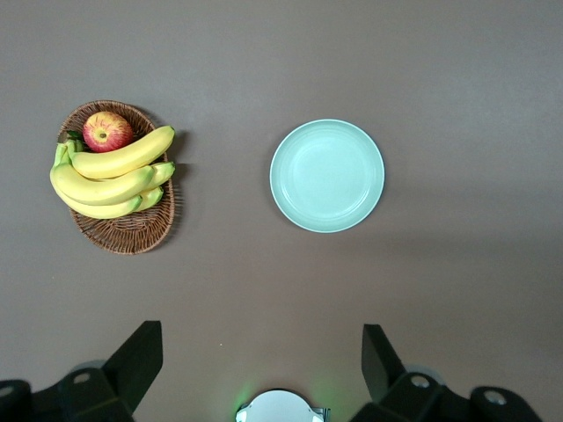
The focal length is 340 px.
[request] Given the brown woven wicker basket and the glossy red-yellow apple, return the one closer to the camera.
(1) the glossy red-yellow apple
(2) the brown woven wicker basket
[reply] (1)
[request] What would you say the width of the plate at 327,170 is?
(1) 92.9 cm
(2) 201.0 cm
(3) 19.9 cm
(4) 43.0 cm
[reply] (3)
[request] What's the z-distance of the plate at 327,170 from the camera?
(1) 32.1 cm
(2) 61.5 cm
[reply] (2)
